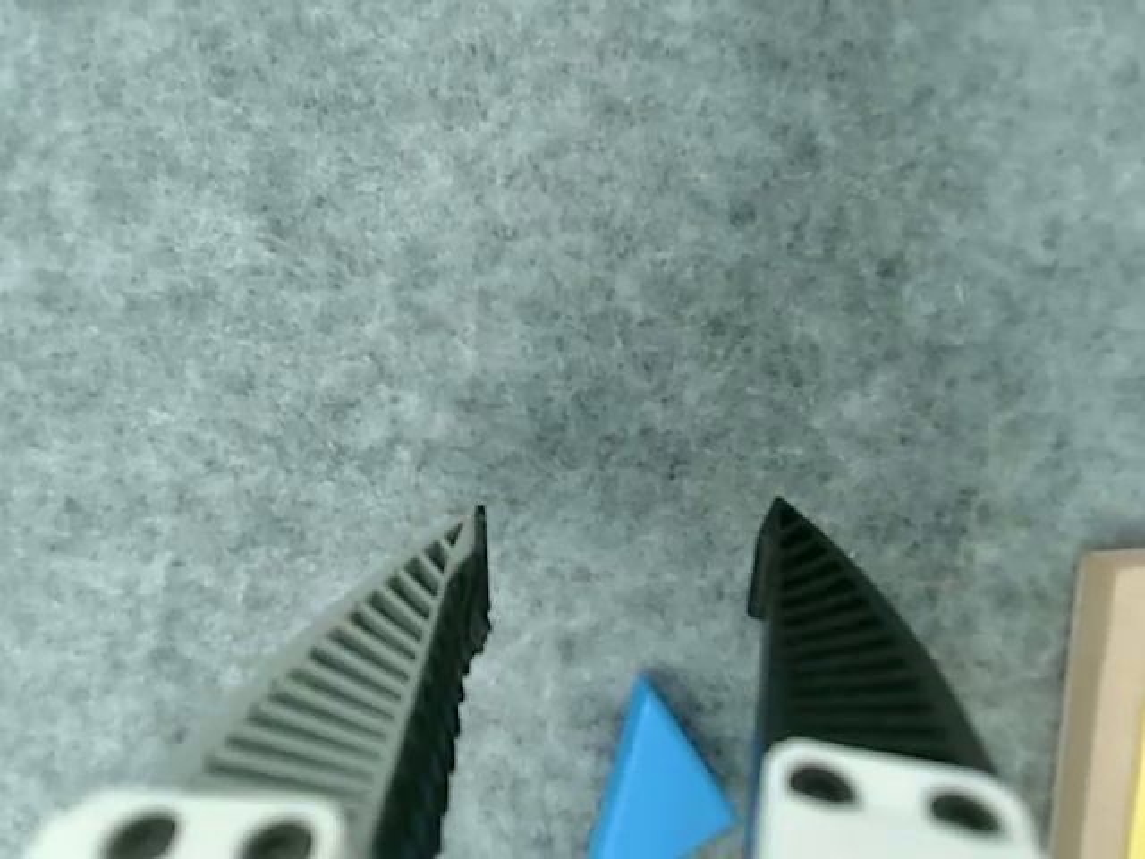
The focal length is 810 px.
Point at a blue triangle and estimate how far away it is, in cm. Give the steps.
Position in the image: (659, 788)
Opposite edges: (614, 766), (728, 798)
Span in the image = √((728 − 614)² + (798 − 766)²) = 118 px
Actual span ≈ 2.1 cm
Depth = focal length × actual span / span in the image = 810 × 2.1 / 118 = 14.4 cm
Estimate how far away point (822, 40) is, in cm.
13.3
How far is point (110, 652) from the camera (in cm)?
13.7
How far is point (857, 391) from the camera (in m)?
0.143
